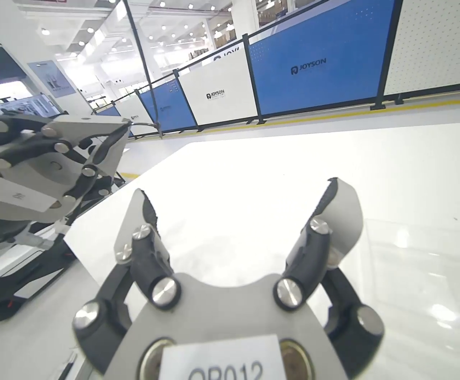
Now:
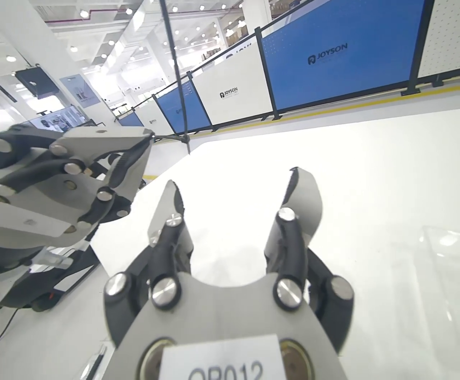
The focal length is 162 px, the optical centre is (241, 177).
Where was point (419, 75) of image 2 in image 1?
[384, 93]
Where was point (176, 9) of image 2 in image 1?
[164, 4]
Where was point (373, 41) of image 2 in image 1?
[348, 60]
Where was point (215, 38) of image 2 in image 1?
[203, 38]
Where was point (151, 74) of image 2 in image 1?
[134, 68]
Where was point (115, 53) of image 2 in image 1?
[94, 42]
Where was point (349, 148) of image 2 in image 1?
[320, 154]
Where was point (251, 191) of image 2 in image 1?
[232, 189]
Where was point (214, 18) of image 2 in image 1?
[202, 18]
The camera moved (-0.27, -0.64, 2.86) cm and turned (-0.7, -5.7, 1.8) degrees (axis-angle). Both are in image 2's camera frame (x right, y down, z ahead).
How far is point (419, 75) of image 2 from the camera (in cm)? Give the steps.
In image 1: (384, 93)
Lens distortion: small
With the camera's turn undone = (384, 93) rotated by (0.7, 5.7, -1.8) degrees = (414, 77)
Parallax in x = 414 − 419 = -5 px, too small to triangulate
Depth ≈ 116.9 cm
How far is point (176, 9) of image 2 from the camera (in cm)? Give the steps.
In image 1: (164, 4)
Lens distortion: small
With the camera's turn undone = (164, 4) rotated by (0.7, 5.7, -1.8) degrees = (177, 9)
Parallax in x = 177 − 176 = 1 px, too small to triangulate
Depth ≈ 419.1 cm
